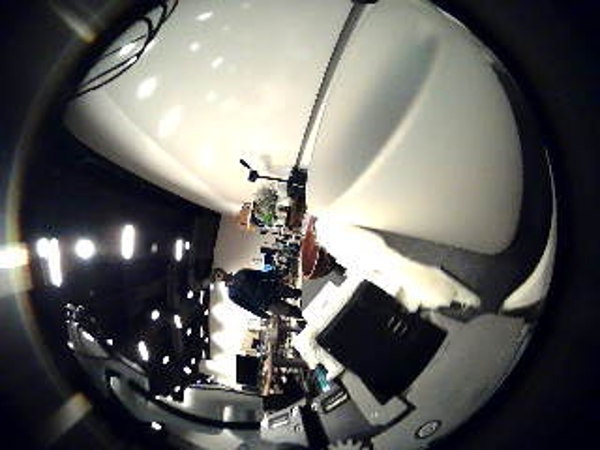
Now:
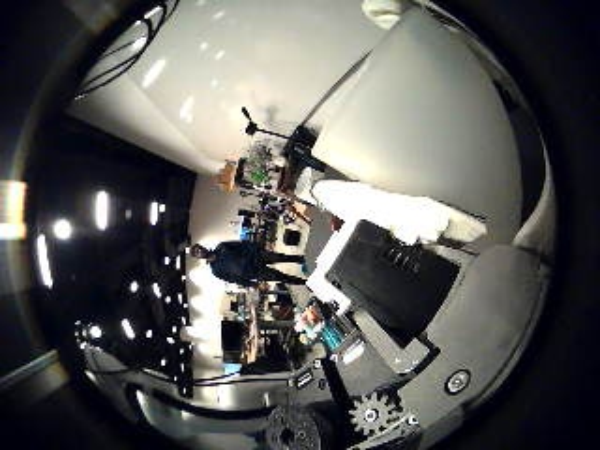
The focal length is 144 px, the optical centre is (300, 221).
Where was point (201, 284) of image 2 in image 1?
[224, 320]
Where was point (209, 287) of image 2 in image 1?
[231, 323]
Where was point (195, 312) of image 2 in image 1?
[217, 347]
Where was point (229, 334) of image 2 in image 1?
[244, 368]
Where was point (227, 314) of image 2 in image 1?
[249, 351]
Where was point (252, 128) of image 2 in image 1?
[254, 175]
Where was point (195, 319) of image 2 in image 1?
[216, 354]
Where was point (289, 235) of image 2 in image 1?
hidden
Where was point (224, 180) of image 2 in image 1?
[242, 221]
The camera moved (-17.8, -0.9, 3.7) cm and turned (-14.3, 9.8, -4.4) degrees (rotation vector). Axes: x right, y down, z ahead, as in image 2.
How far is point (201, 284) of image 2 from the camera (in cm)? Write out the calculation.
In image 1: (224, 320)
Lens distortion: too large to triangulate
Depth ≈ 506.0 cm
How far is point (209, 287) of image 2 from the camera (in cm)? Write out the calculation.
In image 1: (231, 323)
Lens distortion: too large to triangulate
Depth ≈ 513.9 cm
